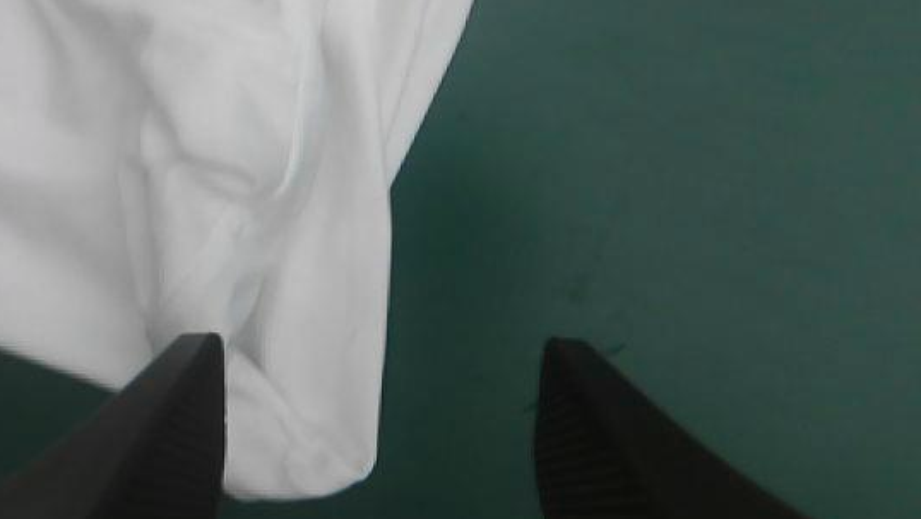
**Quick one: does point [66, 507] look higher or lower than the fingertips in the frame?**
Lower

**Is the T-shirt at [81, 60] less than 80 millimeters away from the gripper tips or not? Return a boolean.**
False

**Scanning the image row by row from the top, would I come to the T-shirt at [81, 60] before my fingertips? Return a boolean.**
True

